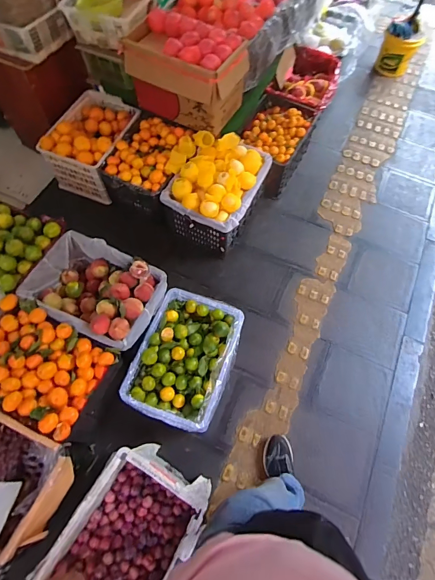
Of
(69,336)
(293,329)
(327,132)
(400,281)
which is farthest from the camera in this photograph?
(327,132)

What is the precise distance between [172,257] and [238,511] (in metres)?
1.30

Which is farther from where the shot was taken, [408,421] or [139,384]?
[408,421]

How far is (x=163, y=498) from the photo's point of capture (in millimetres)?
1244

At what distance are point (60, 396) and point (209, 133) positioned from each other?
1.26 metres

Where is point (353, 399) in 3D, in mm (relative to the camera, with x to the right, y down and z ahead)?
(593, 469, 1567)

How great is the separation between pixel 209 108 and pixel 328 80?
1020mm

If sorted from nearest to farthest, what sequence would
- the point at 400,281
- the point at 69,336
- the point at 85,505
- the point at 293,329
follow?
the point at 85,505 < the point at 69,336 < the point at 293,329 < the point at 400,281

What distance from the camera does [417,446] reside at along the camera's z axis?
60.86 inches

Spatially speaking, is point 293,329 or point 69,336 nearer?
point 69,336

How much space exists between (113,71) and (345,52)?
4.584ft

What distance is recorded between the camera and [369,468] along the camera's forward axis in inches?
58.31

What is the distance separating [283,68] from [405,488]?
2.23m

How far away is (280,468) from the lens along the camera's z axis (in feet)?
4.45

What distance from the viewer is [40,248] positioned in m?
1.47

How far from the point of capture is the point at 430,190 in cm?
202.6

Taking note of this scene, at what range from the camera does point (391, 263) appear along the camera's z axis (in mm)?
1835

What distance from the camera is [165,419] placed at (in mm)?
1292

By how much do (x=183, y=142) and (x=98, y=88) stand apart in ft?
2.07

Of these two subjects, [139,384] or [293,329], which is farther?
[293,329]

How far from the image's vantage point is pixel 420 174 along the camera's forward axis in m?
2.10

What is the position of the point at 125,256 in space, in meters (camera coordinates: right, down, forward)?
(-0.389, -0.147, 1.534)

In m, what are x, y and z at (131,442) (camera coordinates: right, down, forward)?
(-0.326, 0.574, 1.424)
